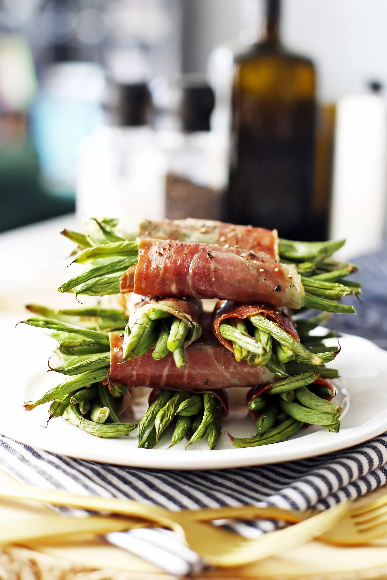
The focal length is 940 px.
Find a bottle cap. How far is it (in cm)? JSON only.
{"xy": [133, 104], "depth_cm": 73.0}
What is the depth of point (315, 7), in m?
1.018
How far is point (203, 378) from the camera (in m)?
0.389
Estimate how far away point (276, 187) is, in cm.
77.3
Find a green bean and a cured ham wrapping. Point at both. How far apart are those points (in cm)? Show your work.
Green bean: pixel (67, 329), depth ~ 39.9 cm
Cured ham wrapping: pixel (211, 274), depth ~ 38.8 cm
Gap in the image plane ~ 6.5 cm
Depth gap = 39.9 - 38.8 = 1.1 cm
Distance = sqrt(gap in the image plane**2 + depth gap**2) = sqrt(6.5**2 + 1.1**2) = 6.6 cm
